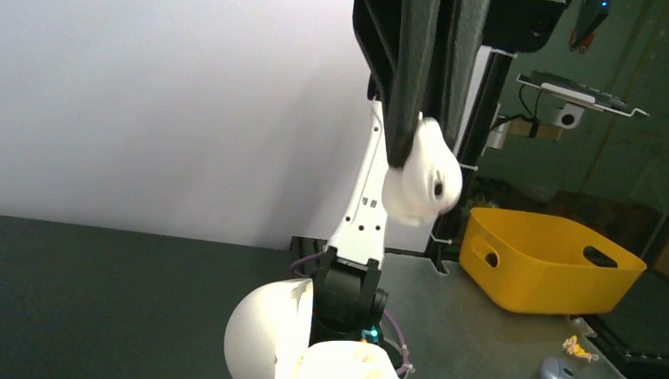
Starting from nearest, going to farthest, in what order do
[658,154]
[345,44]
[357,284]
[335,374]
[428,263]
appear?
1. [335,374]
2. [357,284]
3. [345,44]
4. [428,263]
5. [658,154]

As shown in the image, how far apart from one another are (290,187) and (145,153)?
0.258 m

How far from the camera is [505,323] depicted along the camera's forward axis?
0.637 m

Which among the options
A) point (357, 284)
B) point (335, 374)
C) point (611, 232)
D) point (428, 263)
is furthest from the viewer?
point (611, 232)

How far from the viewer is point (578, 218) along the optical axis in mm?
3027

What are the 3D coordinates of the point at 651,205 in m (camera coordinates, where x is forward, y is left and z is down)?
(3.046, -2.579, 0.130)

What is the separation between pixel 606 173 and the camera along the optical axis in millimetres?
2884

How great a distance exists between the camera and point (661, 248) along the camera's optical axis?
3.194 m

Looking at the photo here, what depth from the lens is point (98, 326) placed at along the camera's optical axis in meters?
0.461

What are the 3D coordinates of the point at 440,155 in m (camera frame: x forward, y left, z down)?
(0.081, -0.022, -0.007)

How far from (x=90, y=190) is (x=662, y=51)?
132.74 inches

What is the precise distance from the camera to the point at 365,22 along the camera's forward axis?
0.428ft

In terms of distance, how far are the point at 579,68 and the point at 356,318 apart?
2849 mm

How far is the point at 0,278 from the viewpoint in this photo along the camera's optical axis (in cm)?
50.5

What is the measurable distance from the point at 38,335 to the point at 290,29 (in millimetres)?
535

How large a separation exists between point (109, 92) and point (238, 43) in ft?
0.736

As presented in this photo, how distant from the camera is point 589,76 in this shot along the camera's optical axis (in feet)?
8.437

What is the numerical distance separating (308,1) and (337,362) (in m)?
0.621

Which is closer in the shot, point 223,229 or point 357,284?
point 357,284

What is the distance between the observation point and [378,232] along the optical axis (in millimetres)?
413

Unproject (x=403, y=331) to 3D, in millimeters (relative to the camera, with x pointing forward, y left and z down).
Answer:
(565, -102, 211)

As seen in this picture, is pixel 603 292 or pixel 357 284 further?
pixel 603 292

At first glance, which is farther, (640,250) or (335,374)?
(640,250)
